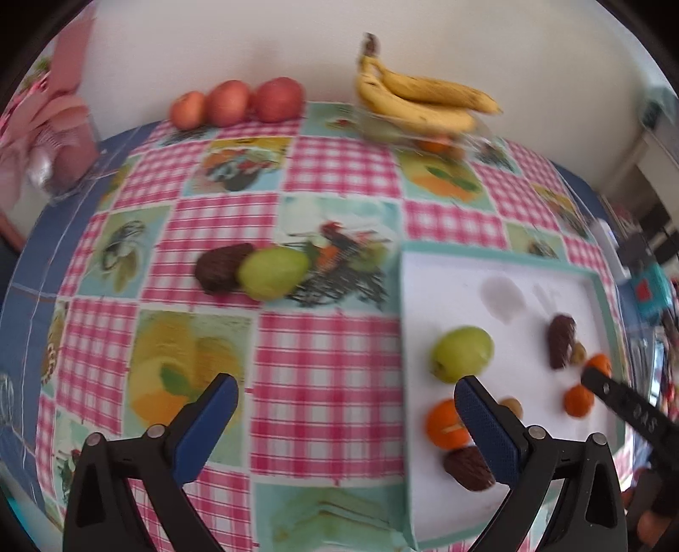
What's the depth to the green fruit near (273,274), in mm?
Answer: 167mm
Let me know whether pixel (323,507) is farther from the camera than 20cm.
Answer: no
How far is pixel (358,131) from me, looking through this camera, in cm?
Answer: 29.9cm
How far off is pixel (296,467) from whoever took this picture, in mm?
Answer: 144mm
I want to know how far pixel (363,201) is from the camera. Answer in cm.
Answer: 23.4cm
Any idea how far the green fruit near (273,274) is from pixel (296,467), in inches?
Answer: 5.1in
